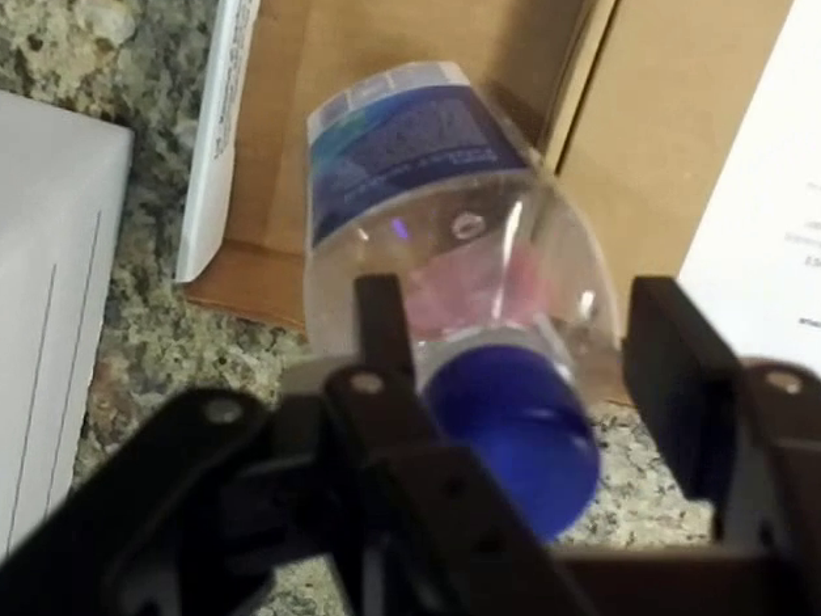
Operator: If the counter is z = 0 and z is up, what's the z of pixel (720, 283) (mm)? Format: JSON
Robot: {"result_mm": 31}
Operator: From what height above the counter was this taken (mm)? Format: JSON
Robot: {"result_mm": 312}
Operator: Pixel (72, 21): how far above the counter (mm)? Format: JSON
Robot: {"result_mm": 0}
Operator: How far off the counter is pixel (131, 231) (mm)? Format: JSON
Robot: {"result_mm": 0}
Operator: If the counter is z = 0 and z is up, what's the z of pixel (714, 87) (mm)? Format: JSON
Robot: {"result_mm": 30}
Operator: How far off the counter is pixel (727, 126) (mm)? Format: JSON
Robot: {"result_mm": 31}
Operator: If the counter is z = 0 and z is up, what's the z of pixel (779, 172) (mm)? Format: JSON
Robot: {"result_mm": 30}
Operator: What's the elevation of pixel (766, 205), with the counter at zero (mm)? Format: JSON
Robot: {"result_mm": 30}
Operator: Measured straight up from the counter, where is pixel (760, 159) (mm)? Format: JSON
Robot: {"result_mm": 31}
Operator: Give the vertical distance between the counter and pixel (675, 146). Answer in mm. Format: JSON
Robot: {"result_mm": 30}
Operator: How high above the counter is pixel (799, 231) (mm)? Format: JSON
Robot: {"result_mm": 31}
